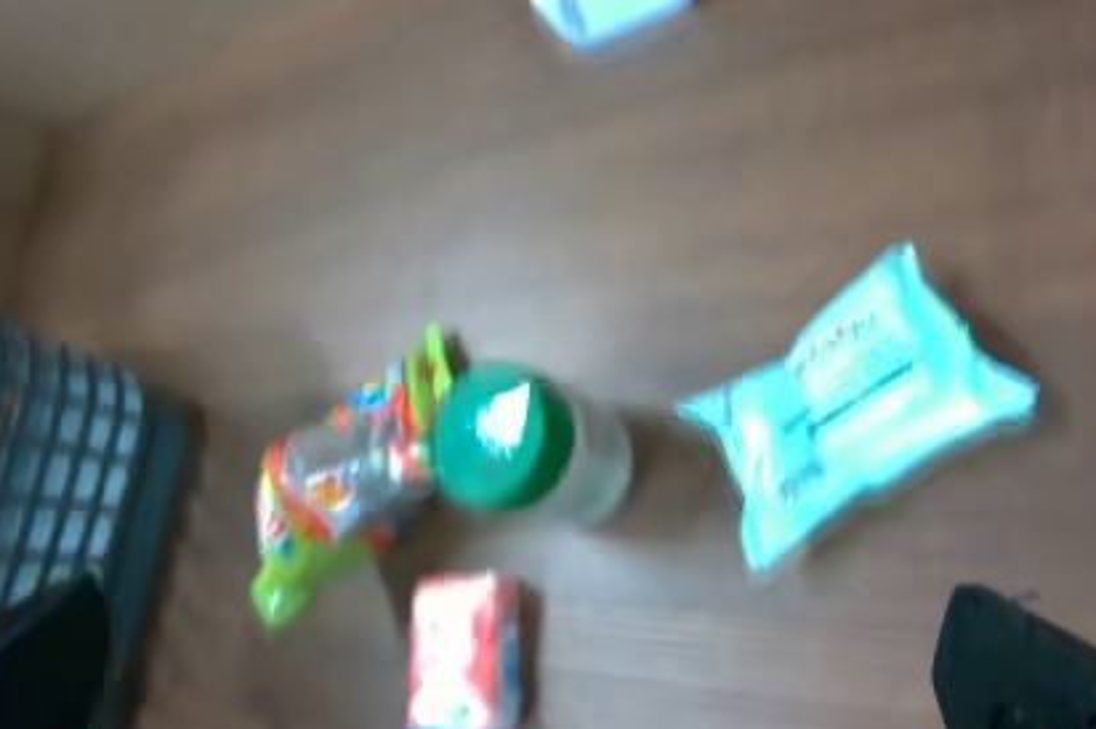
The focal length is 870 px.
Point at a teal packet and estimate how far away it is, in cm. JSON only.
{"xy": [887, 392], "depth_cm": 34.6}
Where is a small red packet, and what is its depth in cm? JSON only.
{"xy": [466, 685], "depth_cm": 41.5}
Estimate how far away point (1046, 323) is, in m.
0.35
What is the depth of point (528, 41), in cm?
59.0
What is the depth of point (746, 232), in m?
0.44
